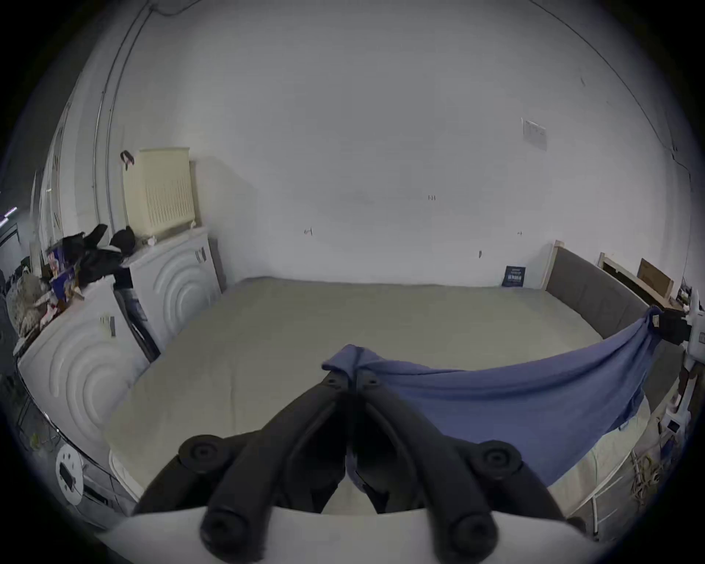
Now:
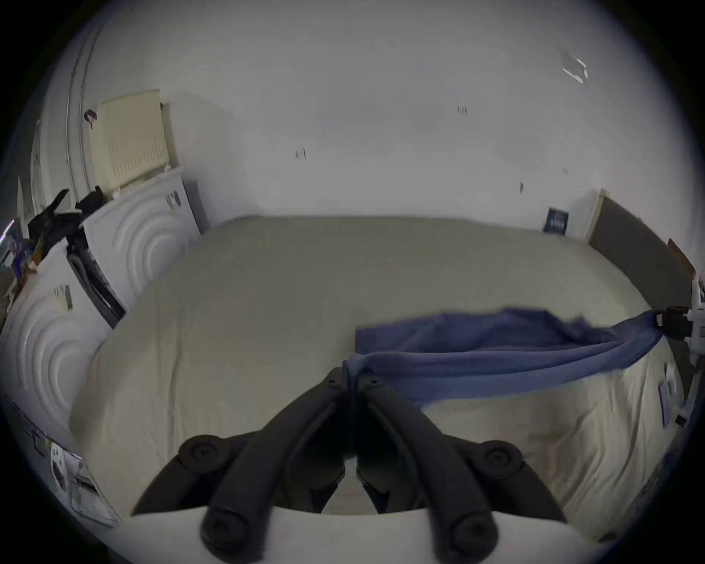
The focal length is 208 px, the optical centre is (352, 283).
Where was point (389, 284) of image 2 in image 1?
[373, 338]
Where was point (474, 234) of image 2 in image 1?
[438, 297]
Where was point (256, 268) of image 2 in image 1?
[281, 324]
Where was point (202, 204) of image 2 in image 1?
[221, 260]
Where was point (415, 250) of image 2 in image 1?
[391, 313]
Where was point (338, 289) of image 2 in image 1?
[341, 341]
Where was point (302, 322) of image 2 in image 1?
[320, 361]
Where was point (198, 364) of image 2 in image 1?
[252, 387]
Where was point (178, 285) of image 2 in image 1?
[217, 331]
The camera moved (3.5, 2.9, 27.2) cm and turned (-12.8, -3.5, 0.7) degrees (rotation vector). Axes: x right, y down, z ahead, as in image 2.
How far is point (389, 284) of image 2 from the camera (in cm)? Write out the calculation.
Match in image 1: (373, 338)
Lens distortion: small
With the camera's turn undone = (373, 338) rotated by (12.8, 3.5, -0.7) degrees = (385, 290)
Parallax in y = 290 - 284 = 6 px, too small to triangulate
Estimated depth ~ 45.6 cm
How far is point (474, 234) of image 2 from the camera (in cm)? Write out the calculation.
Match in image 1: (438, 297)
Lens distortion: too large to triangulate
Estimated depth ~ 67.2 cm
